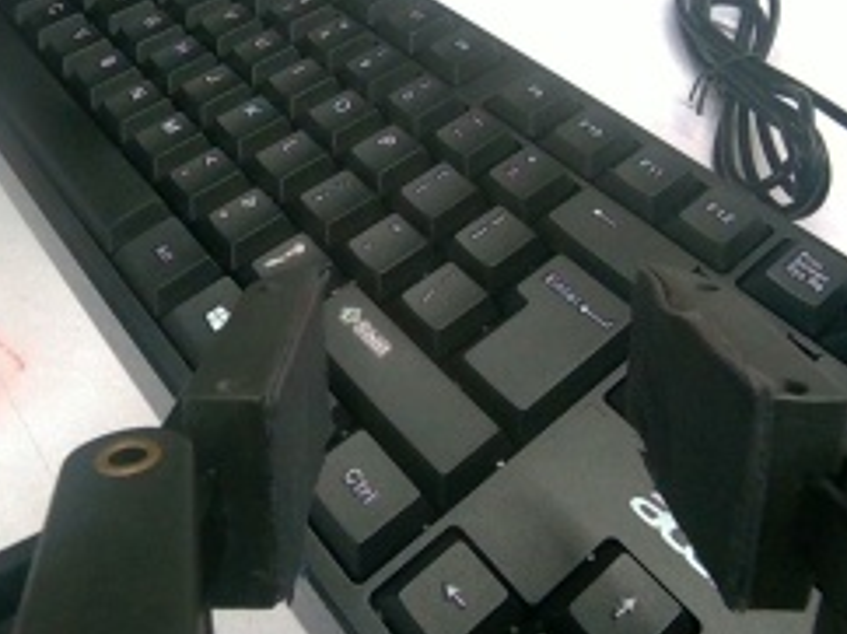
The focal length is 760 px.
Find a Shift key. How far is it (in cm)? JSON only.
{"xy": [442, 436], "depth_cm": 13.9}
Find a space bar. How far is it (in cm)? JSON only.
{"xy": [110, 197], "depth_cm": 18.2}
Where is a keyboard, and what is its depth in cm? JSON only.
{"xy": [260, 117], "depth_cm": 19.5}
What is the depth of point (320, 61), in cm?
21.4
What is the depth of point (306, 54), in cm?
21.8
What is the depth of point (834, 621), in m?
0.067
